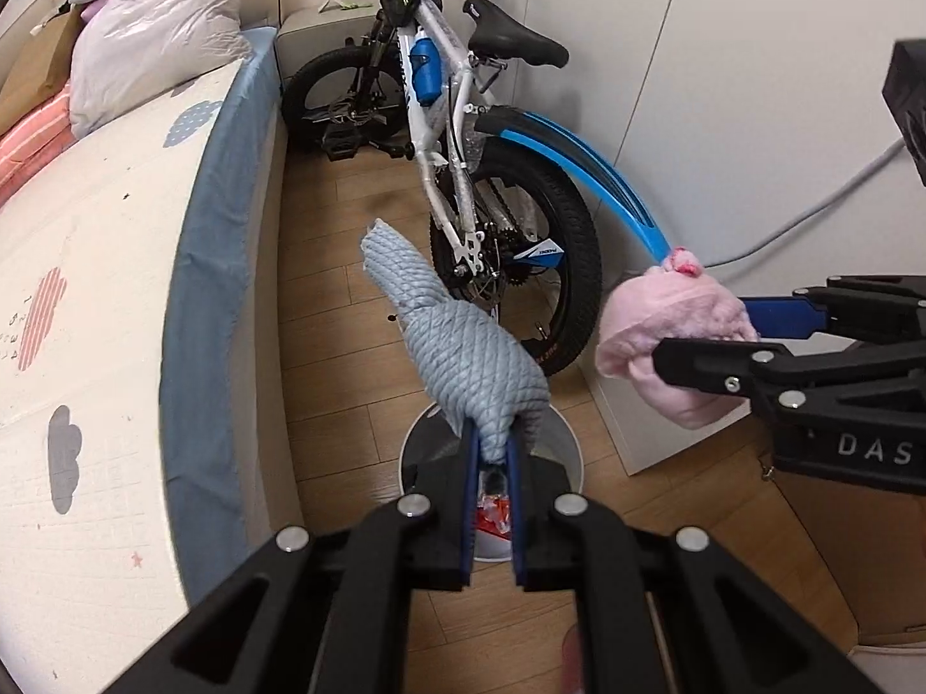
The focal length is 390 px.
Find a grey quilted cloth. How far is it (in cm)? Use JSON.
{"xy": [481, 377], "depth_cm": 12.1}
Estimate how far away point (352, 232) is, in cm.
97.3
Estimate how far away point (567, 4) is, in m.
0.466
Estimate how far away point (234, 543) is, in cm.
27.5
